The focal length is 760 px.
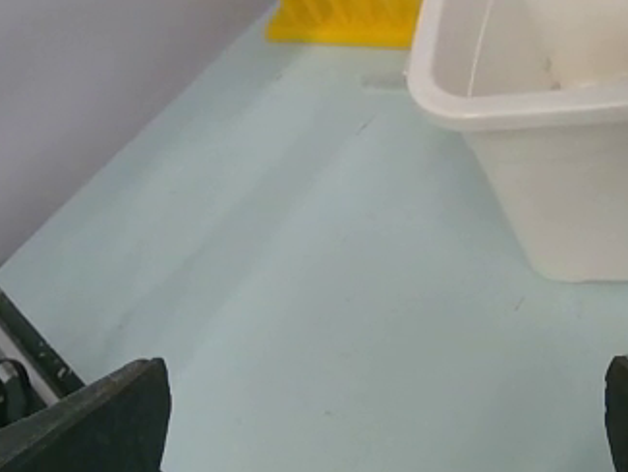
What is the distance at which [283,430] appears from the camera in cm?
50.2

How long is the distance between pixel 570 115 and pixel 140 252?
453 mm

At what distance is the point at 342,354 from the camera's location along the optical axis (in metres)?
0.518

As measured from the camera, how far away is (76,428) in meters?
0.110

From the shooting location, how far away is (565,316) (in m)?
0.460

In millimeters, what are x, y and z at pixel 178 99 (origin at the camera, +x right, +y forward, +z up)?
(-139, 815, 140)

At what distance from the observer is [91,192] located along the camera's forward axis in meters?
0.776

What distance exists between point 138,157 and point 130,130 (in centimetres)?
9.1

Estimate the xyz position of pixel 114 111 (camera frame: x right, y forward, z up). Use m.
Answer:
(-0.210, 0.839, 0.131)

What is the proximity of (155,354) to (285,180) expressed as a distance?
18.1 cm

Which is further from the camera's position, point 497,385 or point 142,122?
point 142,122

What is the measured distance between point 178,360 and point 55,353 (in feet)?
0.443

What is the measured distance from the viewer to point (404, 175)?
599 mm

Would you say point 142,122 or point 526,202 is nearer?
point 526,202

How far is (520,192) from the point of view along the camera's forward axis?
40.6cm

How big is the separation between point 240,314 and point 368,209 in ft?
0.418

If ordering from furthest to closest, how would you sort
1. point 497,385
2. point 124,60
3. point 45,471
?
point 124,60 > point 497,385 > point 45,471

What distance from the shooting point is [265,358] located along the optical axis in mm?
547

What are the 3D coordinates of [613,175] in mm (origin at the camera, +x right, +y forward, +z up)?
(149, 367, 31)

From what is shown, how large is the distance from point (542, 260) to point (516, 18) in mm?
164

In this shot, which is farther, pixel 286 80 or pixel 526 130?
pixel 286 80

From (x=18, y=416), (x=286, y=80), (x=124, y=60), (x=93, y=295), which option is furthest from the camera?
(x=124, y=60)

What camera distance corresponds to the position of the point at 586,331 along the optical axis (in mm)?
447
